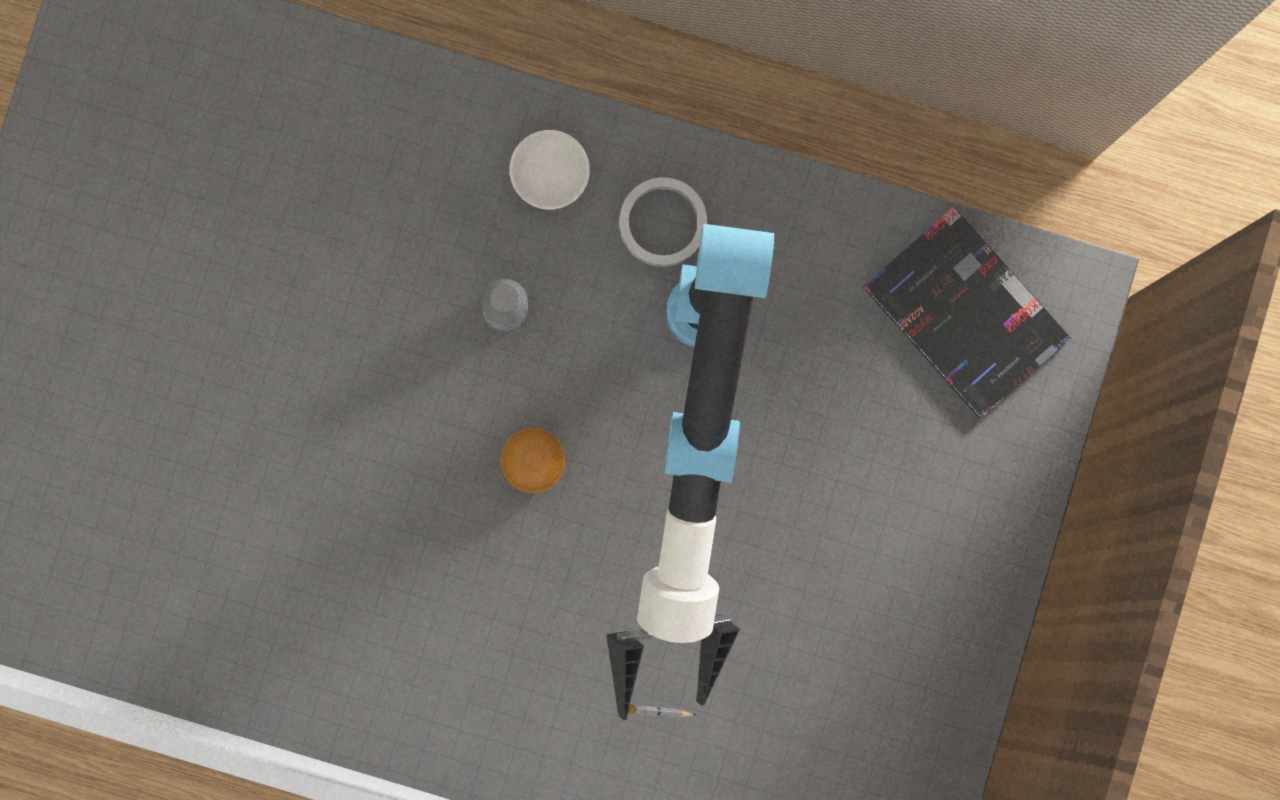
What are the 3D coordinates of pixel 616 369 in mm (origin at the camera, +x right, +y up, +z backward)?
(-26, 33, -3828)

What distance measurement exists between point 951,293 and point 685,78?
884 millimetres

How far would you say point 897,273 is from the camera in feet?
12.556

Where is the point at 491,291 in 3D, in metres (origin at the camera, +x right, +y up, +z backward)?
(-0.159, 0.116, -3.733)

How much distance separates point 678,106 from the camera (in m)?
4.603

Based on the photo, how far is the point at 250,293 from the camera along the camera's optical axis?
12.537 feet

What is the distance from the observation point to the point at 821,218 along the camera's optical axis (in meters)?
3.847

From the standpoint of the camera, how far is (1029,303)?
3829 mm

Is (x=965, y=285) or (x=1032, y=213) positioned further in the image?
(x=1032, y=213)

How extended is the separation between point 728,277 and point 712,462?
252 mm

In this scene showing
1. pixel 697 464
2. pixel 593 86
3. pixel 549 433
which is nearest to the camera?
pixel 697 464

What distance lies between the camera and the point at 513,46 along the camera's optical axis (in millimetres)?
4602

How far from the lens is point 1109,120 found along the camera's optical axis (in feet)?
14.288

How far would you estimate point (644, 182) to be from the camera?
3.820 metres

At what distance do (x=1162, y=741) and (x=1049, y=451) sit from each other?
856 millimetres

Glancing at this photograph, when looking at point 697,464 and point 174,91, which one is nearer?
point 697,464

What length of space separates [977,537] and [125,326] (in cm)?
96.1
